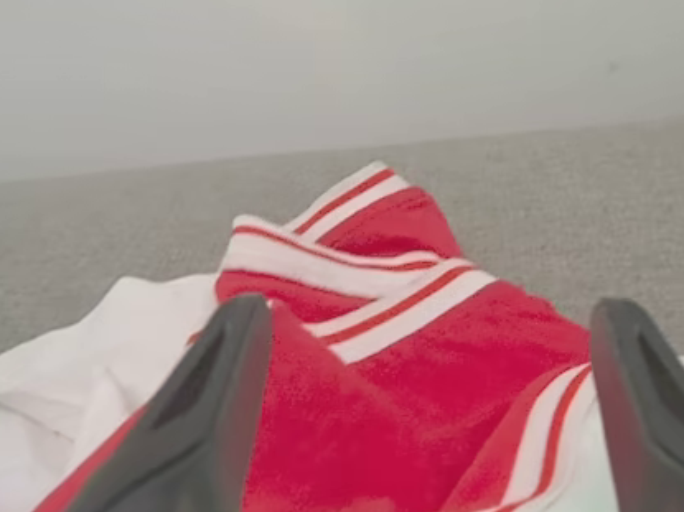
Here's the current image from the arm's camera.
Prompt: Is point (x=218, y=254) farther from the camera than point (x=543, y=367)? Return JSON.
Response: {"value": true}

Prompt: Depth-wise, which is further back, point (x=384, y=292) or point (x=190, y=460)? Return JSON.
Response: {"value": "point (x=384, y=292)"}

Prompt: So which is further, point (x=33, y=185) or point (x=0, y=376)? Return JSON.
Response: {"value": "point (x=33, y=185)"}

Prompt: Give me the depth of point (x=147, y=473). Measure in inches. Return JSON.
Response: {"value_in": 3.3}

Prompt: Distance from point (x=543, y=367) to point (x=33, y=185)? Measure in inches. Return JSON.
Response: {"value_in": 12.1}

